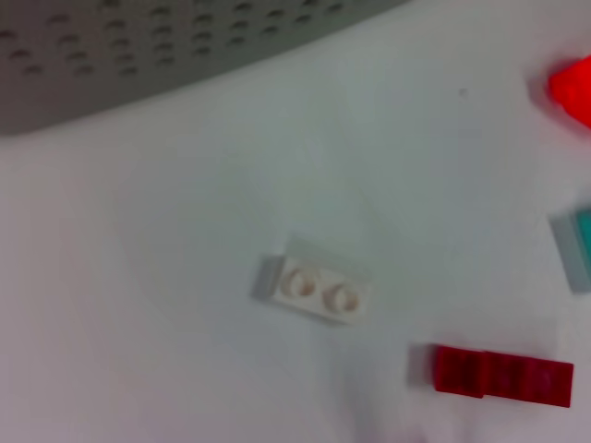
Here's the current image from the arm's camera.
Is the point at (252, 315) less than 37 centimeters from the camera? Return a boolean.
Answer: true
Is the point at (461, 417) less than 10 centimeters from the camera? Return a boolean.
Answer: false
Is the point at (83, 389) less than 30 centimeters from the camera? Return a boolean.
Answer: true
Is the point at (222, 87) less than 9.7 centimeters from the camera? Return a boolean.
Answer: false
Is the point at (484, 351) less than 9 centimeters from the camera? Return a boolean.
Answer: false
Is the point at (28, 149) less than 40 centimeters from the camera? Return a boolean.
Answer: true
